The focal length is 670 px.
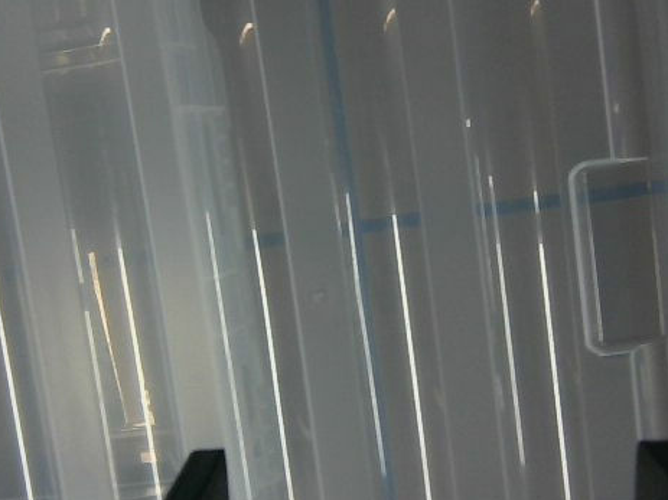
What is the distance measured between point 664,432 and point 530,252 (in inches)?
6.59

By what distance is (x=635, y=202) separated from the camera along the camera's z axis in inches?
18.10

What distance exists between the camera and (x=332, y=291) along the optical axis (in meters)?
0.488

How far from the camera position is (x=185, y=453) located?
0.490 m

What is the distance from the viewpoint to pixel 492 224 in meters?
0.471

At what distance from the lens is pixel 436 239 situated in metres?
0.476

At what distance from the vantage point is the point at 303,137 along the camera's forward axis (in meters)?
0.474

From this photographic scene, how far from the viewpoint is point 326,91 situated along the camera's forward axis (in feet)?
1.535

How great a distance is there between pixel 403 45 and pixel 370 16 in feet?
0.100

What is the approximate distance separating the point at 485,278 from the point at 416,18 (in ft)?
0.629

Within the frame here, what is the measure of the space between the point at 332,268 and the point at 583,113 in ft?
0.689

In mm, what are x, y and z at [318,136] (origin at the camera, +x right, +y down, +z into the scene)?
(-11, -81, 473)

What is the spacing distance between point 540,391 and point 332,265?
178 millimetres

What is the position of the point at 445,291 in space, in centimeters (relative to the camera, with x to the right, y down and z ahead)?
(8.1, 3.0, 48.1)

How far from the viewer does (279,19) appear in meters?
0.464

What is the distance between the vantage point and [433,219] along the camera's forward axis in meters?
0.474

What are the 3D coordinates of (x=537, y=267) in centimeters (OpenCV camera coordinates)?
(14.6, 1.3, 47.3)
